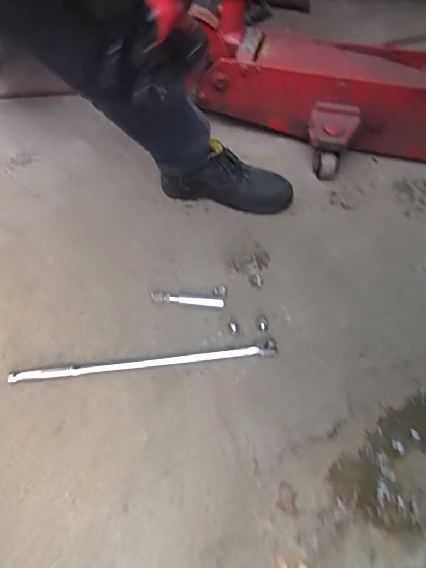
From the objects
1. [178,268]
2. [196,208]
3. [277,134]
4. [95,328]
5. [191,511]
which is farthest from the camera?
[277,134]

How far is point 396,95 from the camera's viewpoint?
0.843 meters

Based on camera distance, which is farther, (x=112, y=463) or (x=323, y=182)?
(x=323, y=182)

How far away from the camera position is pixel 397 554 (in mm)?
591

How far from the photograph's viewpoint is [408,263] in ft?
2.765

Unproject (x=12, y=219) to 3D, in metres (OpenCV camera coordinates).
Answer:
(-0.431, -0.141, 0.896)

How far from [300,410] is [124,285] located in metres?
0.370

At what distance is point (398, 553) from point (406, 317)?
1.153 feet

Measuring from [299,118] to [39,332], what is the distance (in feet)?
2.327

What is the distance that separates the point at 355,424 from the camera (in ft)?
2.239

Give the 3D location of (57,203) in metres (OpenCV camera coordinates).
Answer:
(-0.343, -0.178, 0.920)

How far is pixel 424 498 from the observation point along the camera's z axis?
24.93 inches

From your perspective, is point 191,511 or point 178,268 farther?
point 178,268

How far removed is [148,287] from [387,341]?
41.9 centimetres

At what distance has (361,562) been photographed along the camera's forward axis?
585 mm

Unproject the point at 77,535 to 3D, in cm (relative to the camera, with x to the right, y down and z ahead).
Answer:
(-18.0, 32.7, 58.6)

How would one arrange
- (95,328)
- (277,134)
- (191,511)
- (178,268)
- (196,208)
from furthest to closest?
(277,134)
(196,208)
(178,268)
(95,328)
(191,511)

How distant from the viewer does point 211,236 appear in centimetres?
88.8

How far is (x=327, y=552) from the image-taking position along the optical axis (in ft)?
1.941

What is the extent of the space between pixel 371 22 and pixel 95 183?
100.4 cm

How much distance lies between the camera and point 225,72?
918 millimetres

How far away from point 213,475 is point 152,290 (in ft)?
1.053

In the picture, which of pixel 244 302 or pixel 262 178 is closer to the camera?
pixel 244 302
